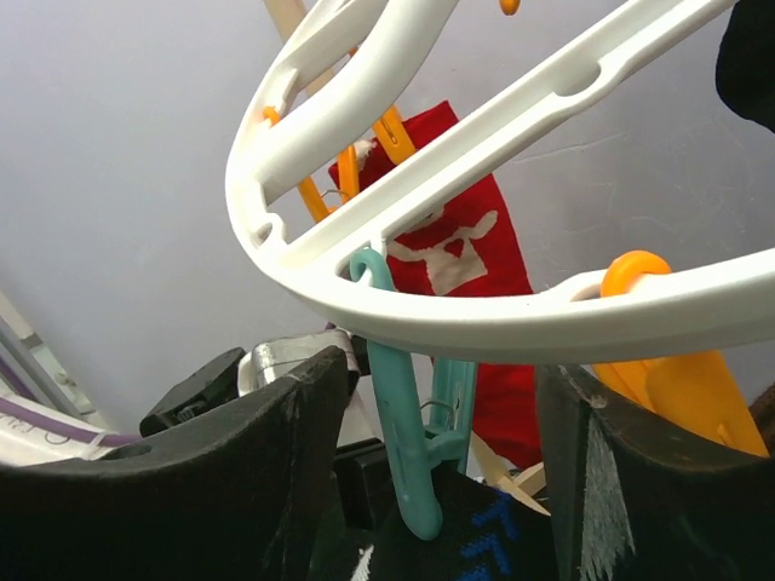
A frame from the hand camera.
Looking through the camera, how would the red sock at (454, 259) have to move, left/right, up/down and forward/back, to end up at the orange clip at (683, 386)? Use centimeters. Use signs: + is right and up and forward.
(4.6, -3.7, -20.3)

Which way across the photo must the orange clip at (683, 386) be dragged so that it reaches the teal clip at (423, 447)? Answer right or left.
left

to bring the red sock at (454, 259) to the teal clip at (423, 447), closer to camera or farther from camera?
closer

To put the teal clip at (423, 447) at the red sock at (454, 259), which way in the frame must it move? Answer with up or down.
up

